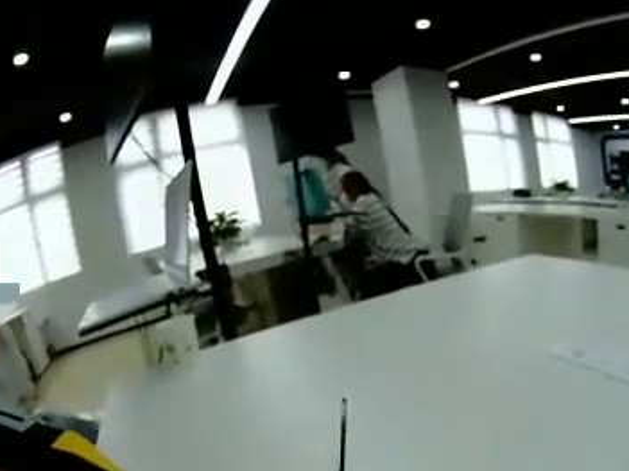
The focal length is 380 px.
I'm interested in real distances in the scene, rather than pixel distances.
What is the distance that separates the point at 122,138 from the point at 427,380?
2.759ft

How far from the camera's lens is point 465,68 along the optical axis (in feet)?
13.806

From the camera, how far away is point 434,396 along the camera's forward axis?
1.217 ft

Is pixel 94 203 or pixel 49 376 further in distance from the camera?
pixel 94 203

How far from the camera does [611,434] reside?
22.7 cm

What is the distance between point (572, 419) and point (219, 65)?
12.951 feet

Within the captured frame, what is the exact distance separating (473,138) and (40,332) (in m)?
6.150

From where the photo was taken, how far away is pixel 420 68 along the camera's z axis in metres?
3.847

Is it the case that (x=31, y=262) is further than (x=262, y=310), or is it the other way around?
(x=31, y=262)

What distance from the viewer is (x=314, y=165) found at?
6.225 feet

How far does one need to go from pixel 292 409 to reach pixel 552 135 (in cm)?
695.0

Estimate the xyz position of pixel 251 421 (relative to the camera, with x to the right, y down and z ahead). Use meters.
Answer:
(-0.074, 0.207, 0.384)

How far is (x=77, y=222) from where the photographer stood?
364.2 cm

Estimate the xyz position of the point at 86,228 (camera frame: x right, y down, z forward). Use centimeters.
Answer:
(-251.1, -22.6, 368.6)

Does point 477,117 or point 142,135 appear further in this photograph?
point 477,117

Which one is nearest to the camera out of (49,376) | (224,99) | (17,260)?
(49,376)

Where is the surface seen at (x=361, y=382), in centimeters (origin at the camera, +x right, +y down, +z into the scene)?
(5.8, 18.0, 43.7)

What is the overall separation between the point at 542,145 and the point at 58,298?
7.301m

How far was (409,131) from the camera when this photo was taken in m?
3.868

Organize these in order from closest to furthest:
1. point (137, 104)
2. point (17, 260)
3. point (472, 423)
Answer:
point (472, 423)
point (137, 104)
point (17, 260)

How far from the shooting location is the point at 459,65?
152.08 inches

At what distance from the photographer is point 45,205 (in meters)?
3.485

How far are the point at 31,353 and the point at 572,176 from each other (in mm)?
8157
